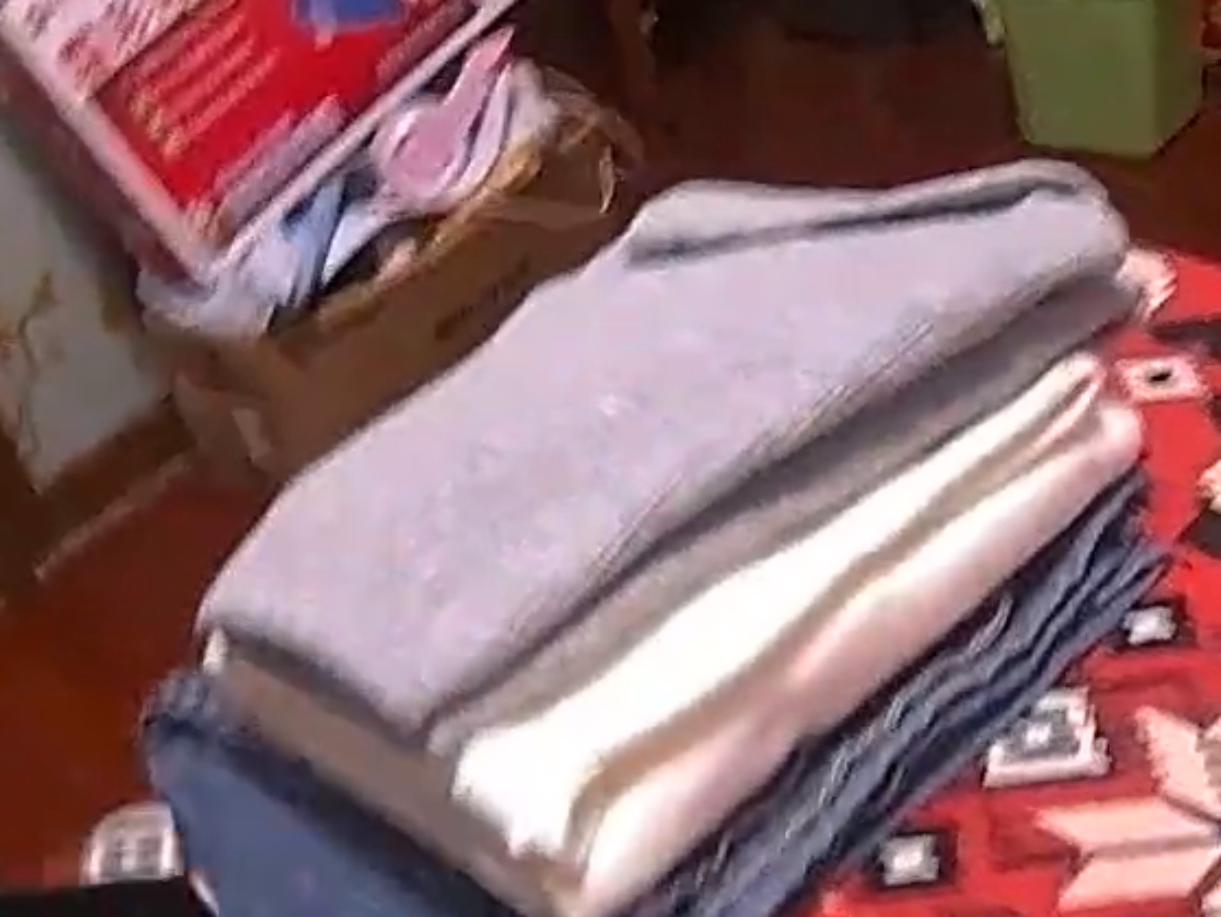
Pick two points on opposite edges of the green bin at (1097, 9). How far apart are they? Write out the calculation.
Actual size ≈ 24.5 cm
Opposite edges: (990, 36), (1198, 41)
Size in the image = √((1198 − 990)² + (41 − 36)²) = 208 px
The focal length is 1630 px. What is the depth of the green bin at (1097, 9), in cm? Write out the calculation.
Distance from the camera = focal length × actual size ÷ size in the image = 1630 × 24.5 ÷ 208 = 192.0 cm
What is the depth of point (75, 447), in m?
1.526
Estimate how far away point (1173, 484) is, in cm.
52.2
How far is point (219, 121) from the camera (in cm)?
139.6
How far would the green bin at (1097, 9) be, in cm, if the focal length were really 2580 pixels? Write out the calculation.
Distance from the camera = focal length × actual size ÷ size in the image = 2580 × 24.5 ÷ 208 = 303.9 cm
